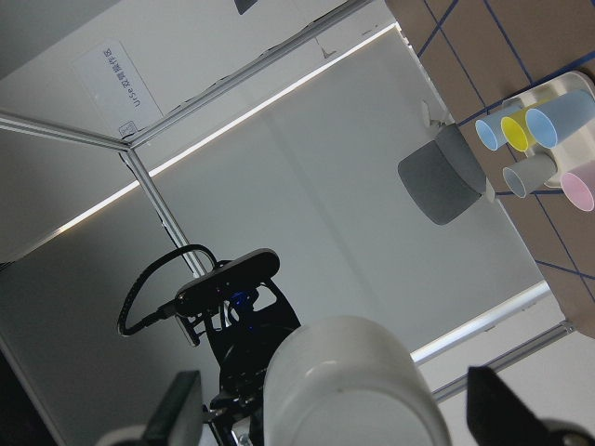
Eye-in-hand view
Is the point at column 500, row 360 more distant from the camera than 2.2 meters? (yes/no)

No.

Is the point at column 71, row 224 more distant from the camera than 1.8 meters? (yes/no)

Yes.

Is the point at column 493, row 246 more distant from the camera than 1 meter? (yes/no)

Yes.

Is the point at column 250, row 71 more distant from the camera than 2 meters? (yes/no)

No.

